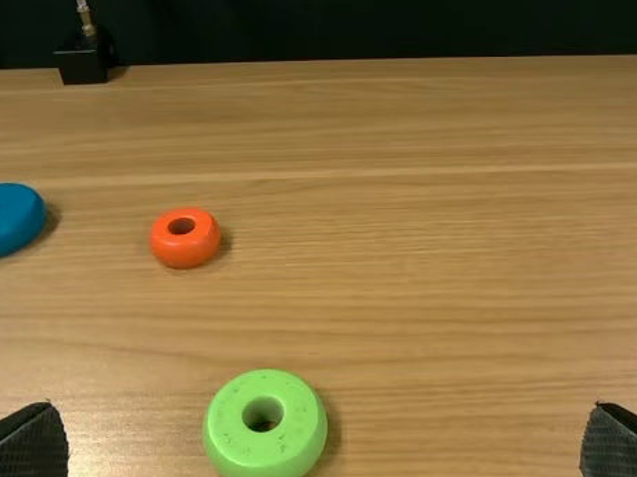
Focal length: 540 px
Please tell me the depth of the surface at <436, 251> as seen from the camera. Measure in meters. 0.338 meters
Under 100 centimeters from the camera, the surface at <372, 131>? yes
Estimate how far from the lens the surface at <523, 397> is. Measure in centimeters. 25.6 centimeters
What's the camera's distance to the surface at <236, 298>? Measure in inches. 12.3 inches
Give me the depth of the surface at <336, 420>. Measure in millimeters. 249 millimeters
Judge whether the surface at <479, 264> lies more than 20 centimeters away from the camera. yes
